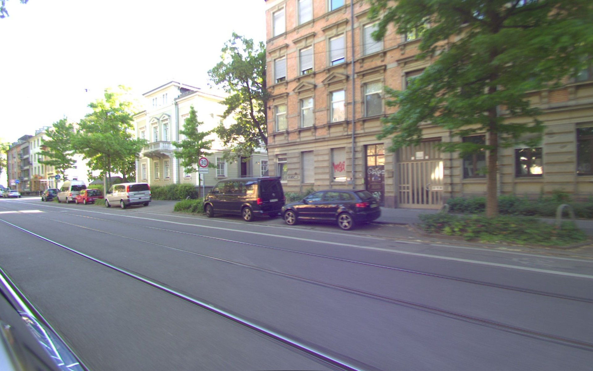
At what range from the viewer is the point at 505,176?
43.8ft

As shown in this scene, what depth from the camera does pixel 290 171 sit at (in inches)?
841

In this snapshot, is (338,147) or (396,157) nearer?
(396,157)

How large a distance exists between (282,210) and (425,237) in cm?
589

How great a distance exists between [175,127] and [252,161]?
28.0 ft

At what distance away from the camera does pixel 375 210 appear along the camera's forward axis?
36.3 feet

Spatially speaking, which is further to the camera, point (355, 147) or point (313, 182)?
point (313, 182)

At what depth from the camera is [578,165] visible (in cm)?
1191

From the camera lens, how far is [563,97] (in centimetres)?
1211

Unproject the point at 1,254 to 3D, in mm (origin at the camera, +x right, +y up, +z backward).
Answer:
(-6774, -1590, -7191)

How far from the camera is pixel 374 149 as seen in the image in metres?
17.6

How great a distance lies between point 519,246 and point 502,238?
48cm

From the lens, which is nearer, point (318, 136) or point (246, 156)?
point (318, 136)

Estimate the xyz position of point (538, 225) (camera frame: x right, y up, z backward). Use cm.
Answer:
(643, -104, -805)

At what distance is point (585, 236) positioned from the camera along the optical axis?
7.68m

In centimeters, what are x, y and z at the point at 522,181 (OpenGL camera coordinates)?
(975, 12, -1302)

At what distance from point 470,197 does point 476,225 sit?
6.29m

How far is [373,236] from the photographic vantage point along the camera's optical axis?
32.6ft

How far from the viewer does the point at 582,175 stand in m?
11.9

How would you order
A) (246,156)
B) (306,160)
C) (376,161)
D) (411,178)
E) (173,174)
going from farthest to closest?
(173,174) → (246,156) → (306,160) → (376,161) → (411,178)

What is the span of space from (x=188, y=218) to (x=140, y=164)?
77.4 feet

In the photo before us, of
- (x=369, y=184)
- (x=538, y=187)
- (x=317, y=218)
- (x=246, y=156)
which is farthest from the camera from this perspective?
(x=246, y=156)

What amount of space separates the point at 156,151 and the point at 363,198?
2681 centimetres
